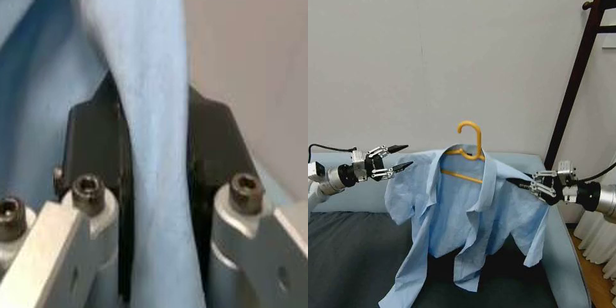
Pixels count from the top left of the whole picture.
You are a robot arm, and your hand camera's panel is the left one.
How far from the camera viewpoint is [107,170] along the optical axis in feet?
0.337

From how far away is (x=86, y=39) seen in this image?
139 mm

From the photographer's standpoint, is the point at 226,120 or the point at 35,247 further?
the point at 226,120

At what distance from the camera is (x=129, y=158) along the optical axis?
0.107 meters

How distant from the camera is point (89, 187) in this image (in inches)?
3.74

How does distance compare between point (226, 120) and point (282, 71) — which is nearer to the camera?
point (226, 120)

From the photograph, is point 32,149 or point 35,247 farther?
point 32,149

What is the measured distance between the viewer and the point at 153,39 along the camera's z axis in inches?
4.68

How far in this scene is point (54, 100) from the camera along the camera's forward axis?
5.85 inches

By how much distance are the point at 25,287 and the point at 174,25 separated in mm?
75

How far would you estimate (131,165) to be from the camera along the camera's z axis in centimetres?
10.7

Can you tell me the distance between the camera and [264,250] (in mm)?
88

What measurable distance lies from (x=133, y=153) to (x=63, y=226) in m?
0.034

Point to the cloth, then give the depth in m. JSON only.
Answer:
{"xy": [131, 14], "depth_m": 0.122}

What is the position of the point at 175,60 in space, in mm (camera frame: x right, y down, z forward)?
(6, -20, 116)

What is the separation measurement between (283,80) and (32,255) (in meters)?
0.701

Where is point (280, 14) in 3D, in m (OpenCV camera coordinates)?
(0.215, -0.182, 0.713)

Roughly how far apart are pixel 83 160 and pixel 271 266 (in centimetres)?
4.8
